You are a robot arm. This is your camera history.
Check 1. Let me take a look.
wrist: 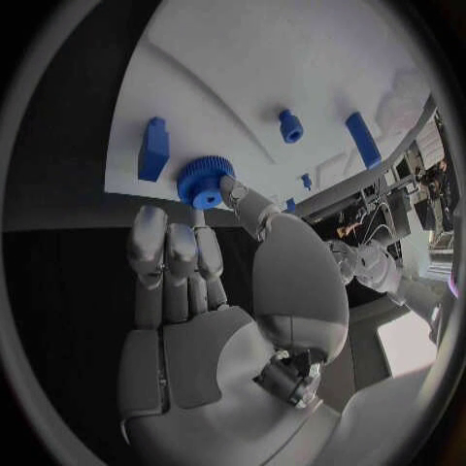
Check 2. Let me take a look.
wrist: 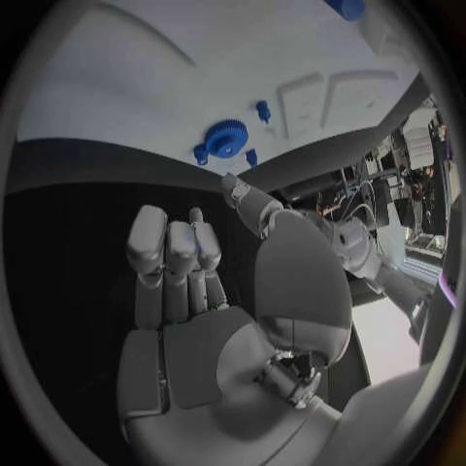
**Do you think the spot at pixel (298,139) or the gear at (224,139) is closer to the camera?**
the gear at (224,139)

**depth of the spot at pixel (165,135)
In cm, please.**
~13.4 centimeters

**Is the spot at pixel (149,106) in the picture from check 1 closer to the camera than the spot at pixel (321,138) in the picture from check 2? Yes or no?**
yes

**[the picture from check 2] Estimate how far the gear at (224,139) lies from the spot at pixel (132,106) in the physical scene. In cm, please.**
~11.1 centimeters

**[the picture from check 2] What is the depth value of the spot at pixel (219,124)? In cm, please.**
~14.2 centimeters

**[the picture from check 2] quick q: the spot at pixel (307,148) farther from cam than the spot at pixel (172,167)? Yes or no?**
yes

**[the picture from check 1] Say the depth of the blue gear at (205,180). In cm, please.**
~11.6 centimeters

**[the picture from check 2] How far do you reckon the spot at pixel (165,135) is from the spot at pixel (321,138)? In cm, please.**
~28.7 centimeters

